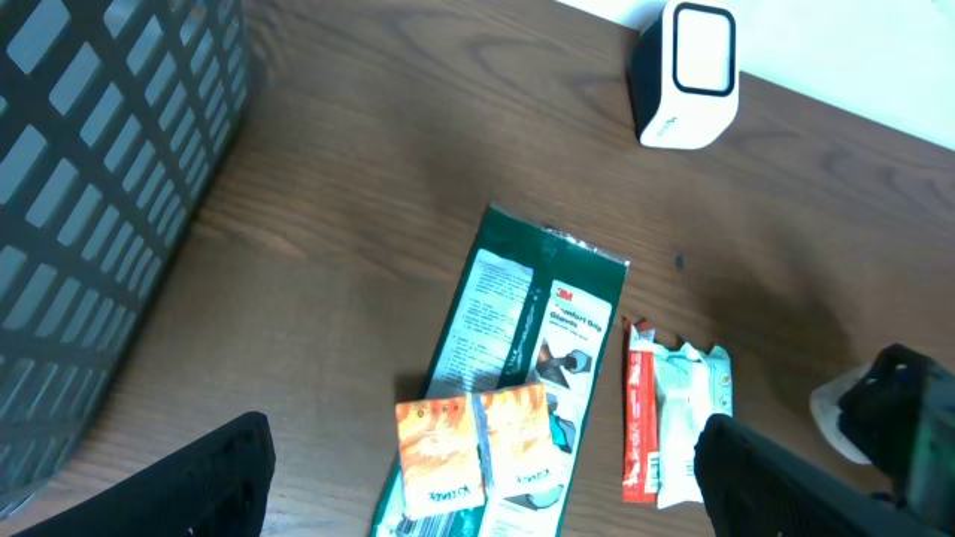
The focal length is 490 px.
> In the wrist cam, what up/down offset separates the end effector's pointing axis from the red stick packet at [642, 455]?
9.4in down.
> Which side of the fingers is the green packet at [531, 312] on, and how far over?
1.7in right.
> gripper has to go left to reach the red stick packet at [642, 455]? Reply YES or NO.
NO
